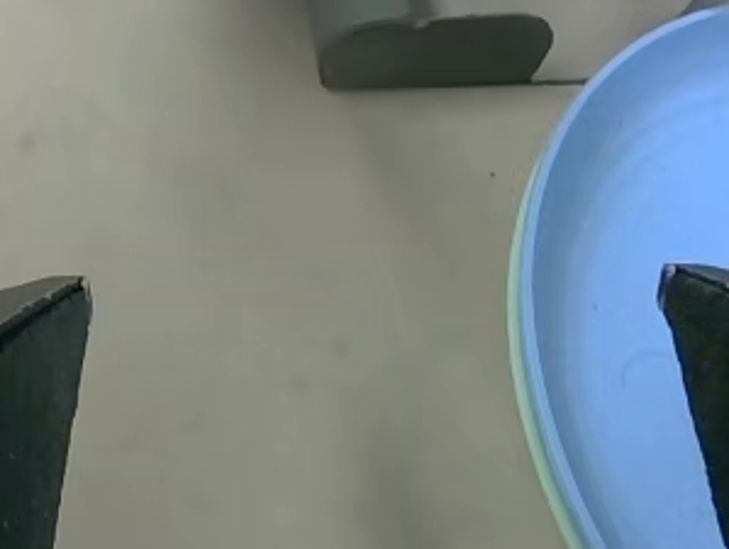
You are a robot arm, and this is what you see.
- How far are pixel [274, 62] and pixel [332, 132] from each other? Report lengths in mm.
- 24 millimeters
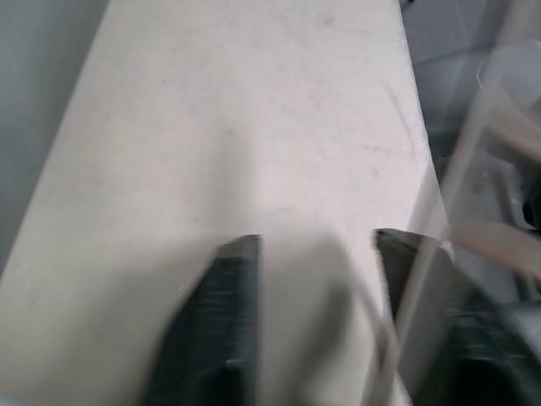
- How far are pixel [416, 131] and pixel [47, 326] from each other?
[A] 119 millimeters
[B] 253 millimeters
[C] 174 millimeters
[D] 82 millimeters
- A
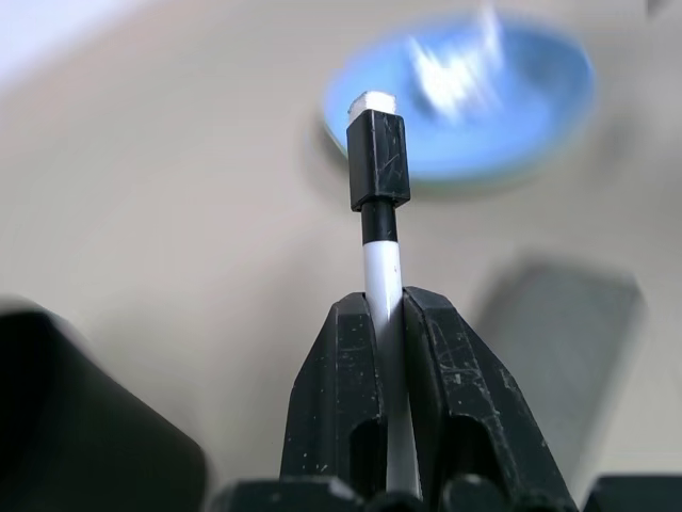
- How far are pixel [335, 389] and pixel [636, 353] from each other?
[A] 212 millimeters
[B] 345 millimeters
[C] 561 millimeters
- A
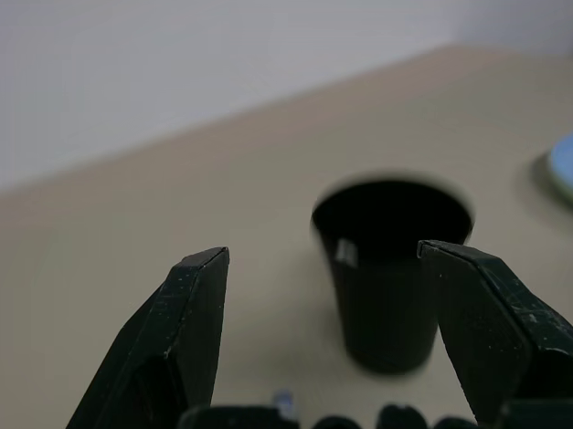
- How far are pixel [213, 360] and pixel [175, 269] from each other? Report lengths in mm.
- 22 millimeters
